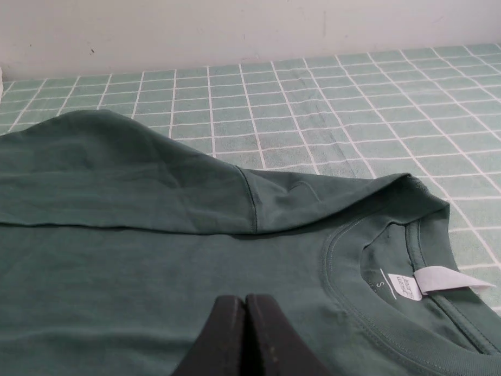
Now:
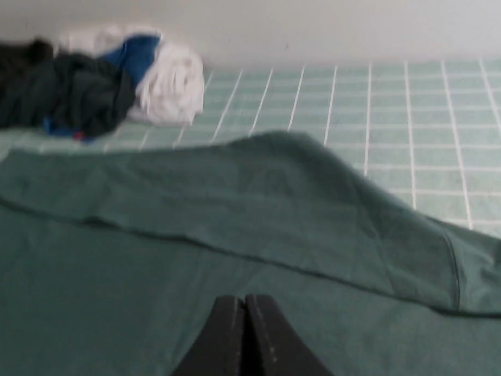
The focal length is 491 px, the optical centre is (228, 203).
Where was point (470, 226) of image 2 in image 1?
[265, 170]
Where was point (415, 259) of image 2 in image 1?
[215, 198]
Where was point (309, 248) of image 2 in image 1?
[109, 207]
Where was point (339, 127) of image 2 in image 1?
[145, 115]
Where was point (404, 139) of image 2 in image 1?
[205, 119]
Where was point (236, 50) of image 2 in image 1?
[37, 60]
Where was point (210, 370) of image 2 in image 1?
on the gripper
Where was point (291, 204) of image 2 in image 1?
[90, 174]
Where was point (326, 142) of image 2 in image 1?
hidden
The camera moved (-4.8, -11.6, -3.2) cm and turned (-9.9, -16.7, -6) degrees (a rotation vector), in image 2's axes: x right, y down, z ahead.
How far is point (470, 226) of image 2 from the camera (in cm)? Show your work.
Same point in image 1: (265, 170)
Lens distortion: small
Without the rotation = (265, 170) rotated by (9.9, 16.7, 6) degrees = (428, 90)
Parallax in y = 90 − 226 = -136 px
Pixels from centre = 90 − 203 = -113 px
Depth = (focal length × move down − pixels from centre × move ahead) / parallax = (491 × (-11.6) − (-113) × (-3.2)) / (-136) = (-5695.6 − 361.6) / (-136) = -6057.2 / (-136) = 44.5 cm
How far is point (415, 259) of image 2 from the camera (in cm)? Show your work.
Same point in image 1: (215, 198)
Lens distortion: small
Without the rotation = (215, 198) rotated by (9.9, 16.7, 6) degrees = (368, 116)
Parallax in y = 116 − 259 = -143 px
Pixels from centre = 116 − 203 = -87 px
Depth = (focal length × move down − pixels from centre × move ahead) / parallax = (491 × (-11.6) − (-87) × (-3.2)) / (-143) = (-5695.6 − 278.4) / (-143) = -5974 / (-143) = 41.8 cm
